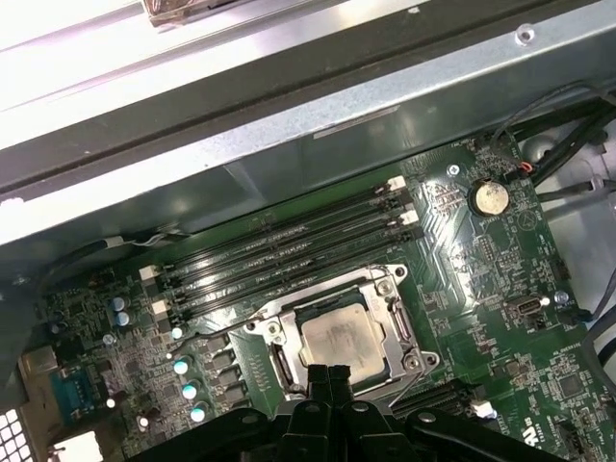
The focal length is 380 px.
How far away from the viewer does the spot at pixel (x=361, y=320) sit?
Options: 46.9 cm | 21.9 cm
21.9 cm
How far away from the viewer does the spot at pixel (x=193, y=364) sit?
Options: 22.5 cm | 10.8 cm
22.5 cm
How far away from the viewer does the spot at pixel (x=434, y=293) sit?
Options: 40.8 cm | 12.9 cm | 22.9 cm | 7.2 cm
22.9 cm
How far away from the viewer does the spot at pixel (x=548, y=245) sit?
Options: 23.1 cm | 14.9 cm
23.1 cm
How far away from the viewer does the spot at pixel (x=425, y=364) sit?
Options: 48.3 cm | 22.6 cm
22.6 cm
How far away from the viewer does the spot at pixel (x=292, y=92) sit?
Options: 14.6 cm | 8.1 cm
8.1 cm
